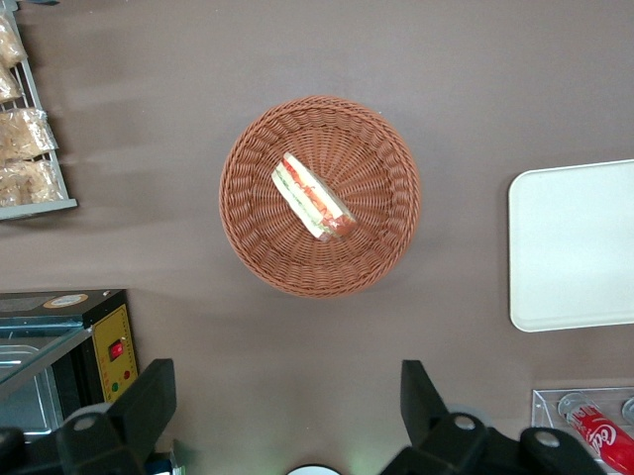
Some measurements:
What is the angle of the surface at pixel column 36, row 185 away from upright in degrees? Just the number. 78
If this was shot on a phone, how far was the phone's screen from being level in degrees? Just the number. 12
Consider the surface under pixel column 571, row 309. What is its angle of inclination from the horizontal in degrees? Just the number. 0
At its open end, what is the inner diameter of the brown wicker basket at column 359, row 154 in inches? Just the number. 10.8
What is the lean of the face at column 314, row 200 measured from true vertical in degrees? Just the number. 51
